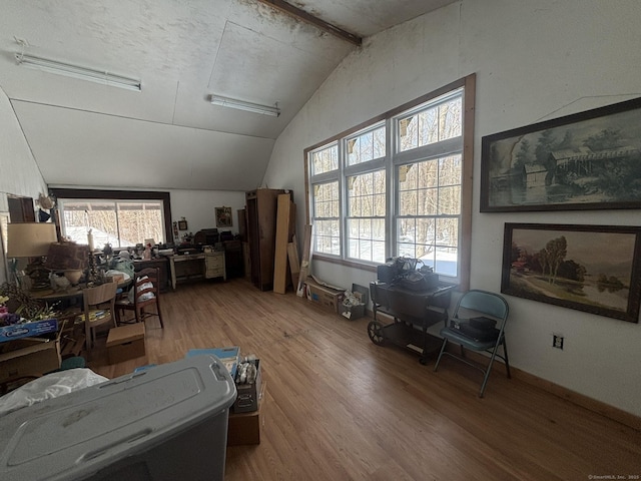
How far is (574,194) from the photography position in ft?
6.23

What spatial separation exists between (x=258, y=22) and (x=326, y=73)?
1375 millimetres

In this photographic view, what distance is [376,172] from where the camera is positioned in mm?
3627

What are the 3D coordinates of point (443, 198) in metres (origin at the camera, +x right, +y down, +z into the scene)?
(1.35, -0.46, 2.84)

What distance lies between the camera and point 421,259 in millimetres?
3111

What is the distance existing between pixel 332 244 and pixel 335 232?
0.23 metres

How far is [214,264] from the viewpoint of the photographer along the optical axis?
5977mm

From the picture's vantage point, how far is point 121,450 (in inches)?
27.4

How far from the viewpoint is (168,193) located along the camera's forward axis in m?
6.11

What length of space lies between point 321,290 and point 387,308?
1.49 m

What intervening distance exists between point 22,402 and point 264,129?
5.22 m

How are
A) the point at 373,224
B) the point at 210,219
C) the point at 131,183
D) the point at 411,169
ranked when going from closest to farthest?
the point at 411,169 < the point at 373,224 < the point at 131,183 < the point at 210,219

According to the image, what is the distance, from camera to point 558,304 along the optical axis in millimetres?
2018

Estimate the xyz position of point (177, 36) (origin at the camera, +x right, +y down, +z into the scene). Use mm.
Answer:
(-1724, -2462, 3119)

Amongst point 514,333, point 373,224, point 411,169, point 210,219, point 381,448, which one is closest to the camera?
point 381,448

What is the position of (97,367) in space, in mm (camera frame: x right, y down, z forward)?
(-2243, 1275, 2600)

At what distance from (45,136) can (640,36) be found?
22.9 ft

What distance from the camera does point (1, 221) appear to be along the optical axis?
105 inches

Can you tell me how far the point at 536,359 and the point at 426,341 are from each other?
0.86 m

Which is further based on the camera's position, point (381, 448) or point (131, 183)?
point (131, 183)

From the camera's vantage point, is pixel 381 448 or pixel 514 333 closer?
pixel 381 448

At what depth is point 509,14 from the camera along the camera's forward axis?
2.14m

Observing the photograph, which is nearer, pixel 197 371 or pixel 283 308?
pixel 197 371
